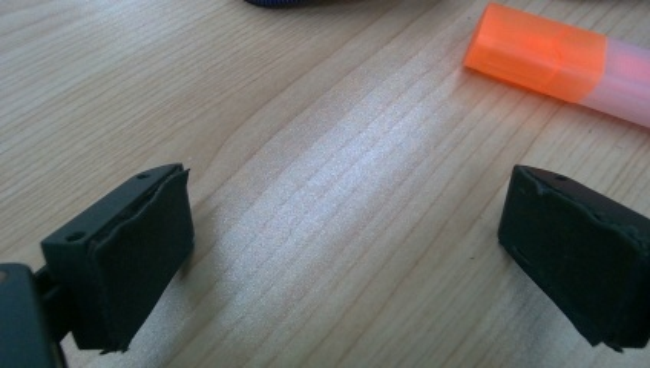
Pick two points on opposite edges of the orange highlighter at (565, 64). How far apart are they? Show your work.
Actual size ≈ 2.4 cm
Edge pixels: (555, 96), (577, 28)
Size in pixels = √((577 - 555)² + (96 - 28)²) = 71 px
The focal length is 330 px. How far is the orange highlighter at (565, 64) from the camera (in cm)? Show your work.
Depth = focal length × actual size / size in pixels = 330 × 2.4 / 71 = 11.2 cm
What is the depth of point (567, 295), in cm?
6.9
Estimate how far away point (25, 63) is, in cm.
12.3
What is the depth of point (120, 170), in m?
0.106
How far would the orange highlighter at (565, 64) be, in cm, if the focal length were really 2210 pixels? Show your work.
Depth = focal length × actual size / size in pixels = 2210 × 2.4 / 71 = 74.7 cm
